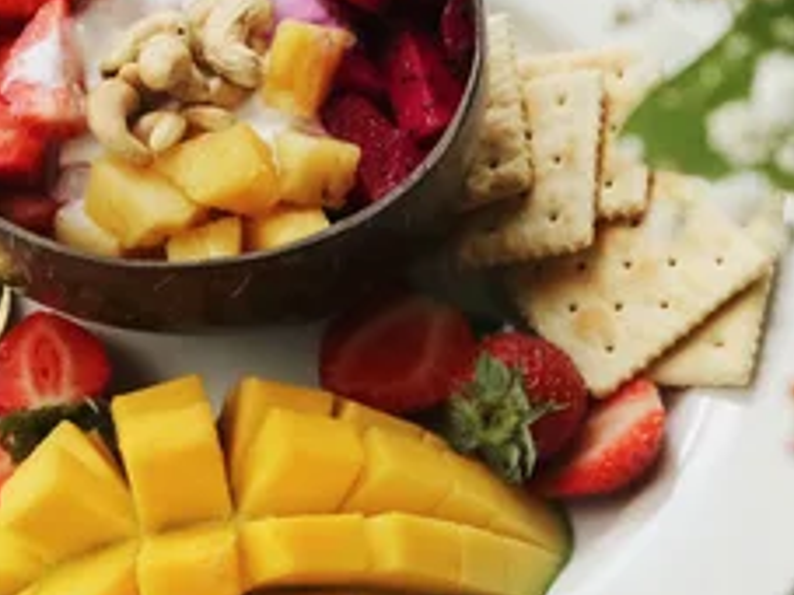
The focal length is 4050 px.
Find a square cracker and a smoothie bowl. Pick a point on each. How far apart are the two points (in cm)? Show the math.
Square cracker: pixel (641, 285), depth ≈ 88.4 cm
Smoothie bowl: pixel (183, 61), depth ≈ 87.5 cm
Offset in the image plane ≈ 11.1 cm
Depth offset = 88.4 − 87.5 = 0.9 cm
Straight-line distance = √(offset in the image plane² + depth offset²) = √(11.1² + 0.9²) = 11.1 cm
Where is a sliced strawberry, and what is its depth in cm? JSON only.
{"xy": [397, 355], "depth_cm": 87.8}
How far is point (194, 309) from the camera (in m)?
0.860
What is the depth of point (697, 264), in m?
0.880
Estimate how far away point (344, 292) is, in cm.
86.9
